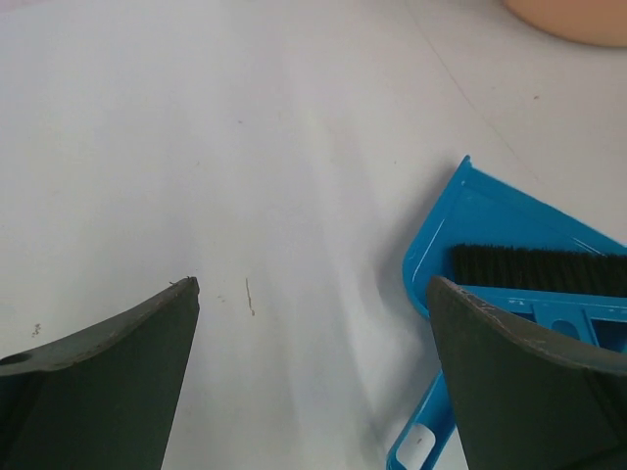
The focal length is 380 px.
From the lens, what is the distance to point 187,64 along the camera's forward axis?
13.98 inches

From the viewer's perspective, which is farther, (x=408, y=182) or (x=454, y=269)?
(x=408, y=182)

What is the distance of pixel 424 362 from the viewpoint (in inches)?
8.49

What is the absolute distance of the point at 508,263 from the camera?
22.1cm

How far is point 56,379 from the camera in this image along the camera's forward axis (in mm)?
68

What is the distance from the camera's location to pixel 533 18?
0.311 m

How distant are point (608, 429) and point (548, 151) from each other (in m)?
0.259

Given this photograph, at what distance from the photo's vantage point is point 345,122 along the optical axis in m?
0.303

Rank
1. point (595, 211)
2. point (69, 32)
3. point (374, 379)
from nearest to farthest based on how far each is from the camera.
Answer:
point (374, 379)
point (595, 211)
point (69, 32)

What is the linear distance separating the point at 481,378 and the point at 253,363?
15.1cm

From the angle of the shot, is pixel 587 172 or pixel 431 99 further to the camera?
pixel 431 99

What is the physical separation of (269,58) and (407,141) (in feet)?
0.509

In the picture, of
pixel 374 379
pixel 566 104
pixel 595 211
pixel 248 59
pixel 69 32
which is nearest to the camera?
pixel 374 379

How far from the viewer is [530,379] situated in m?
0.080

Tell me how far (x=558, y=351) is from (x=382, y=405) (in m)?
0.144

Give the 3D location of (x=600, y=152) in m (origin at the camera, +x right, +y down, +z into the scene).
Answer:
(0.199, -0.060, 0.266)

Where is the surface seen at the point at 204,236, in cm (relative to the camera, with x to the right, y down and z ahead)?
(-7.9, -0.1, 26.8)

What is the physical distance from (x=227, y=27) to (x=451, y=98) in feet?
0.748

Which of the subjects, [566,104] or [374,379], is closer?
[374,379]

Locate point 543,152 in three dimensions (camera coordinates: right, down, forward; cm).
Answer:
(16.1, -6.1, 27.0)

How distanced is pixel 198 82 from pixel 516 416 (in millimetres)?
347

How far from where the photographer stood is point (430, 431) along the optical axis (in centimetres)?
20.0

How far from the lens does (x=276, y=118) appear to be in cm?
31.2
